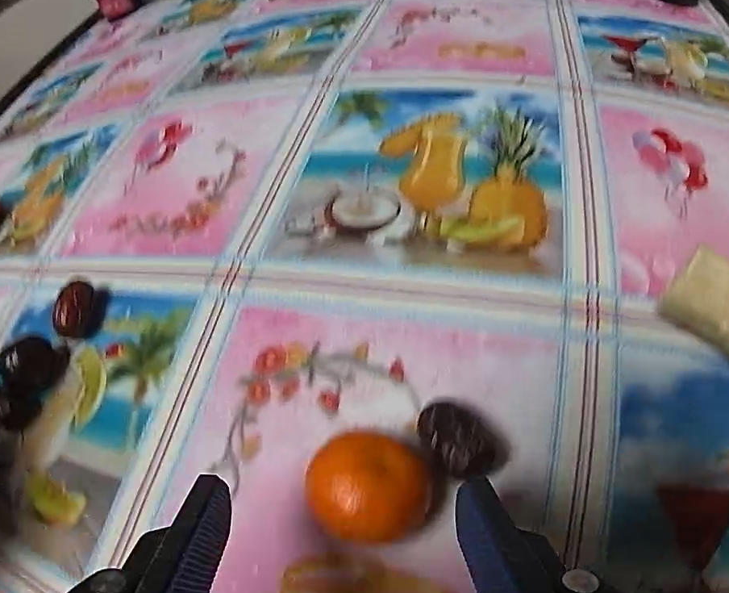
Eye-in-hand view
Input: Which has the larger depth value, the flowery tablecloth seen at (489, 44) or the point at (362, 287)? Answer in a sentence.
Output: Of the flowery tablecloth seen at (489, 44) and the point at (362, 287), the one with the larger depth is the flowery tablecloth seen at (489, 44).
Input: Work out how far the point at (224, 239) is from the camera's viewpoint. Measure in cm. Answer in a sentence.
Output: From where the picture was taken, the point at (224, 239) is about 22.5 cm away.
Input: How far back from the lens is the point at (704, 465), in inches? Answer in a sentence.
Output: From where the picture was taken, the point at (704, 465) is about 4.9 in away.
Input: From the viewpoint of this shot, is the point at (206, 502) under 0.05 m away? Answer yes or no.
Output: no
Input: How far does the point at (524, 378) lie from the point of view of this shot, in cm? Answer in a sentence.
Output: The distance from the camera to the point at (524, 378) is 15.7 cm.
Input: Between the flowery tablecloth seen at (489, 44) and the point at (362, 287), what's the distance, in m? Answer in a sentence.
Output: The distance from the flowery tablecloth seen at (489, 44) to the point at (362, 287) is 0.207 m.
